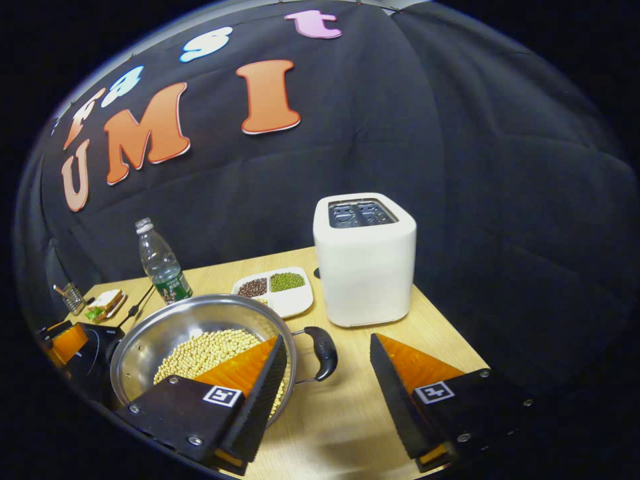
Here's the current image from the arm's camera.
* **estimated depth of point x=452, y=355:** 19.5 centimeters
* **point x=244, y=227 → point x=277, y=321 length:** 46.7 centimeters
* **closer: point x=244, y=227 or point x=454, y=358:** point x=454, y=358
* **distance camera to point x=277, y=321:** 23.2 centimeters
